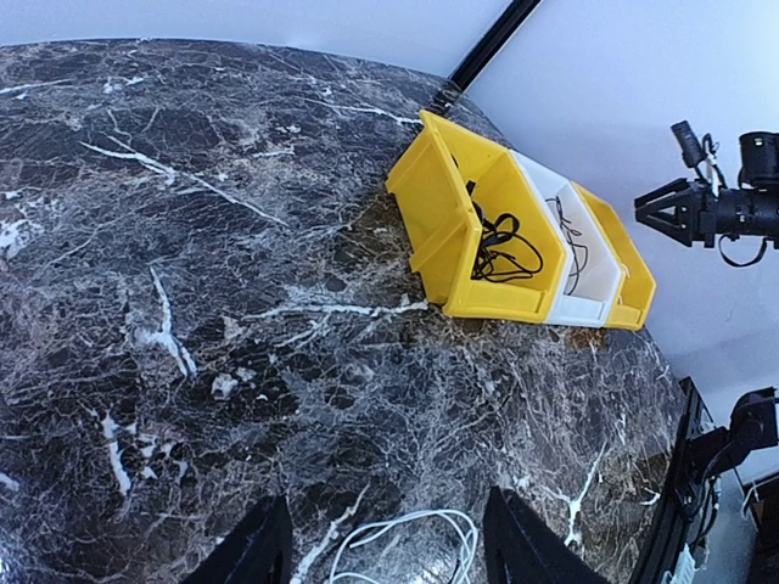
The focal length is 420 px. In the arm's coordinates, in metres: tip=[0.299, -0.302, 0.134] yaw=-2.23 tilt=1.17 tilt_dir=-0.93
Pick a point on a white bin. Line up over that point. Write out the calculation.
White bin: pixel (586, 307)
Where the gripper would land: (258, 539)
Offset right in the image ≈ 0.285 m
Offset up in the image ≈ 0.215 m
Image right, in the arm's axes = (cos(yaw), sin(yaw)) = (cos(-2.23), sin(-2.23)) = (-0.612, -0.790)
Image up, in the arm's axes = (-sin(yaw), cos(yaw)) = (0.790, -0.612)
Move = offset right × image right + offset up × image up = 0.285 × (-0.612, -0.790) + 0.215 × (0.790, -0.612) = (-0.005, -0.357) m
Target = tip + move = (0.299, -0.302) + (-0.005, -0.357) = (0.294, -0.659) m
Length of the move = √((-0.005)² + (-0.357)²) = 0.357 m
Lined up before the move (within 0.02 m)? 0.357 ≥ 0.02, so no
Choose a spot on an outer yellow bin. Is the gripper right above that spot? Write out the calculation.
Outer yellow bin: pixel (426, 181)
Where the gripper would land: (258, 539)
Offset right in the image ≈ 0.085 m
Offset up in the image ≈ 0.269 m
Image right, in the arm's axes = (cos(yaw), sin(yaw)) = (cos(-2.23), sin(-2.23)) = (-0.612, -0.790)
Image up, in the arm's axes = (-sin(yaw), cos(yaw)) = (0.790, -0.612)
Move = offset right × image right + offset up × image up = 0.085 × (-0.612, -0.790) + 0.269 × (0.790, -0.612) = (0.160, -0.232) m
Target = tip + move = (0.299, -0.302) + (0.160, -0.232) = (0.459, -0.534) m
Length of the move = √(0.160² + (-0.232)²) = 0.282 m
Lined up (within 0.02 m)? 0.282 ≥ 0.02, so no
